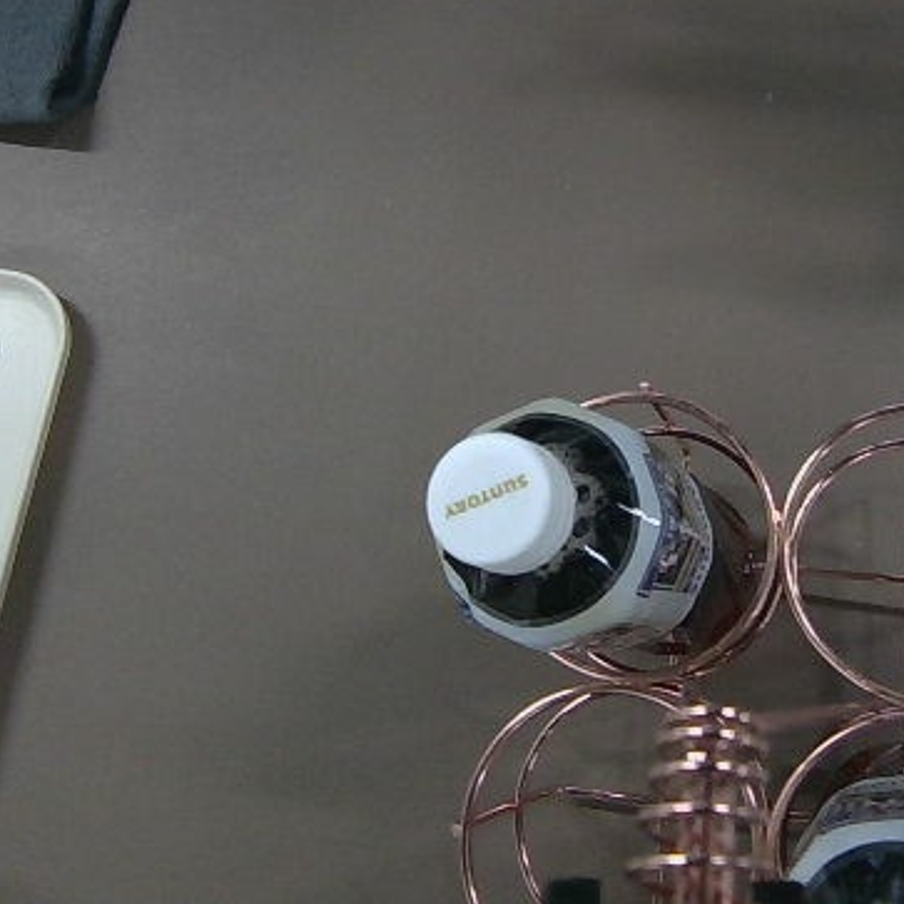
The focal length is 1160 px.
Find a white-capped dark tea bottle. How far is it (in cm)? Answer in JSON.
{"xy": [623, 551], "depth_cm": 31.7}
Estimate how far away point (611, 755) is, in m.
0.452
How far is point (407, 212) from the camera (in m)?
0.526
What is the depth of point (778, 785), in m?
0.447
